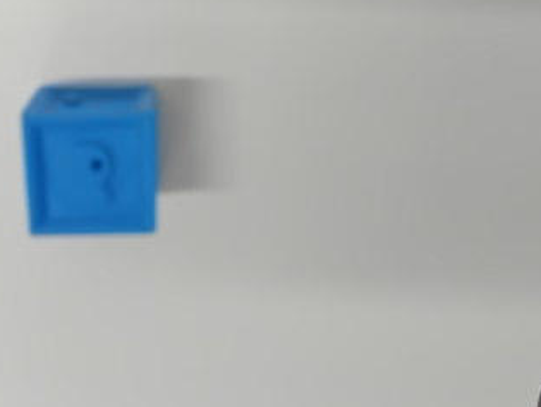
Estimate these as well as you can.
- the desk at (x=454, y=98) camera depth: 41.0 centimetres
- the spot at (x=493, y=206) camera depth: 42.9 centimetres
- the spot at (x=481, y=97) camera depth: 41.1 centimetres
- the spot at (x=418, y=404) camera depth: 45.9 centimetres
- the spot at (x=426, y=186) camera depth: 42.2 centimetres
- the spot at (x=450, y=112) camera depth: 41.2 centimetres
